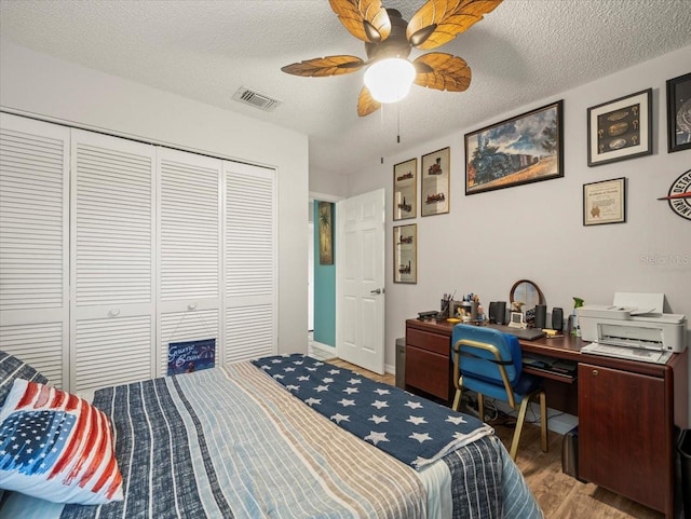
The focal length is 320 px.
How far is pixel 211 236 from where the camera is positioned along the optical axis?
8.46ft

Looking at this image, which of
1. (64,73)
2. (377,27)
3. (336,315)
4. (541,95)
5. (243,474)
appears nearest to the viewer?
(243,474)

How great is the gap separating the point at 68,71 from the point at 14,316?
1557 mm

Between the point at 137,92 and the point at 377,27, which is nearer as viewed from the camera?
the point at 377,27

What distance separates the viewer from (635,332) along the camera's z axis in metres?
1.79

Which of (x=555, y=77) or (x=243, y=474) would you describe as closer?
(x=243, y=474)

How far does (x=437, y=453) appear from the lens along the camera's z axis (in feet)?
3.44

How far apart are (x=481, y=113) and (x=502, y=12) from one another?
1134mm

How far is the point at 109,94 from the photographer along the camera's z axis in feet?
7.07

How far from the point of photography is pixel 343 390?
62.2 inches

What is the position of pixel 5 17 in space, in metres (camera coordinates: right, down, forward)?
(-1.79, -1.27, 1.66)

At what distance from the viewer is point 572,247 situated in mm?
2314

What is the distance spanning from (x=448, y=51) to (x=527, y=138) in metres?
1.11

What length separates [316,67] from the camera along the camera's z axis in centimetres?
159

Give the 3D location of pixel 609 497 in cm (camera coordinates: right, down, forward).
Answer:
(144, 130, 172)

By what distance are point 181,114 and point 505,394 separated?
3043mm

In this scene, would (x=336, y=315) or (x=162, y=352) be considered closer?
(x=162, y=352)

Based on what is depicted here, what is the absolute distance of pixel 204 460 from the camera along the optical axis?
40.9 inches

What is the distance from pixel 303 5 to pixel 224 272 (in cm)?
192

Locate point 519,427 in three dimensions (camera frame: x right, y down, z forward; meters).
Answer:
(1.12, 1.08, 2.03)

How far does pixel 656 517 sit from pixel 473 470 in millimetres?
1376

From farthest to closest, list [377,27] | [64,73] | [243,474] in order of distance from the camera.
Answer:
1. [64,73]
2. [377,27]
3. [243,474]

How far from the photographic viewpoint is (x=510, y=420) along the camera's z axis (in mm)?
2598
